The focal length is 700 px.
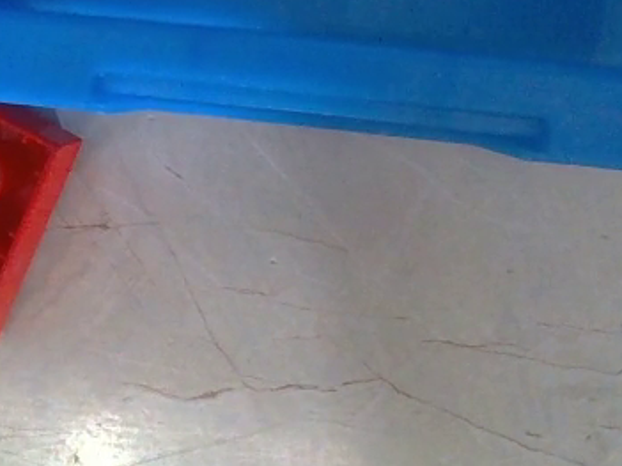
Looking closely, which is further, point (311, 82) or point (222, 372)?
point (222, 372)

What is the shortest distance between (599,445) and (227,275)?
108mm

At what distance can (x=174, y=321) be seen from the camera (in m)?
0.183

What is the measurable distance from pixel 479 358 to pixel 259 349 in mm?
57

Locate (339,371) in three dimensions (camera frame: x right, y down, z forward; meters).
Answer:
(0.007, 0.037, 0.187)

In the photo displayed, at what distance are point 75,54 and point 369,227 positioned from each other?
0.089 m

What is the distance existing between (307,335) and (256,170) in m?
0.045

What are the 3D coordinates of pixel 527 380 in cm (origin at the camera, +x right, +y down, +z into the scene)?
(5.5, 3.8, 18.8)

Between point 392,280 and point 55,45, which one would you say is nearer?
point 55,45

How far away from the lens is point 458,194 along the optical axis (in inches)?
6.99

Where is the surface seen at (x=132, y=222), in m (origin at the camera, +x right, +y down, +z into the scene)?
(-0.046, -0.003, 0.177)

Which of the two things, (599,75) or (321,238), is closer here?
(599,75)

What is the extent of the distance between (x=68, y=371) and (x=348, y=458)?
8.1 centimetres

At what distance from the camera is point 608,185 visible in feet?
0.584

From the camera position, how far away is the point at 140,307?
0.182 metres

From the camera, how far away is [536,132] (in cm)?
11.9

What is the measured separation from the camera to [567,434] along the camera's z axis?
7.55 inches

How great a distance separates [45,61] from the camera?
11.3 cm

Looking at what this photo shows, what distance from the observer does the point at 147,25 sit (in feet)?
0.371

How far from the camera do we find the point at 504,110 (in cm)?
11.8

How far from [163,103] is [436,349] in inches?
4.02
